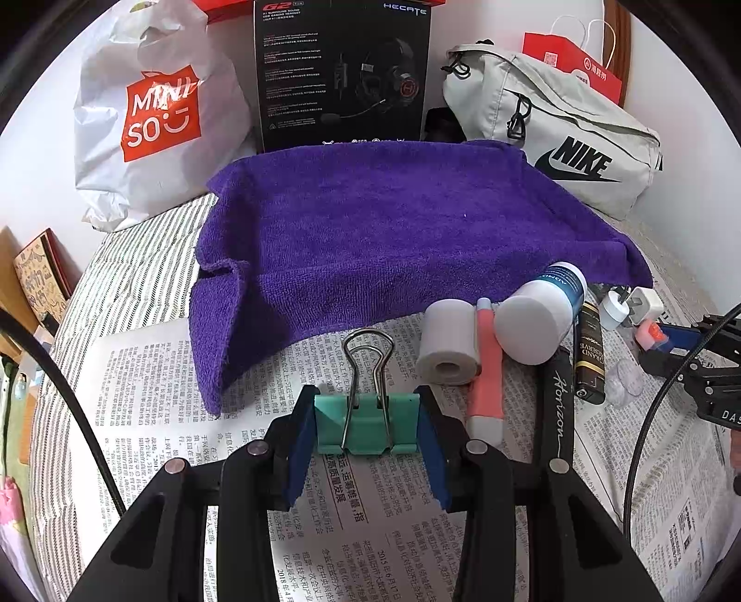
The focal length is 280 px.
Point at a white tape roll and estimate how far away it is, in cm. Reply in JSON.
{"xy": [447, 343], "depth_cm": 11.5}
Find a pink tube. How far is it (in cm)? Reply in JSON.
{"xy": [486, 380], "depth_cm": 12.0}
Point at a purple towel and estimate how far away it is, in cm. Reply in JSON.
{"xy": [394, 232], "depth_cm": 20.0}
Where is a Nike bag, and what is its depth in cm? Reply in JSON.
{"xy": [565, 139], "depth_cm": 24.0}
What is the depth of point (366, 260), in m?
0.13
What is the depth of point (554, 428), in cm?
10.2
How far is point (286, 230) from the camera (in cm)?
20.2
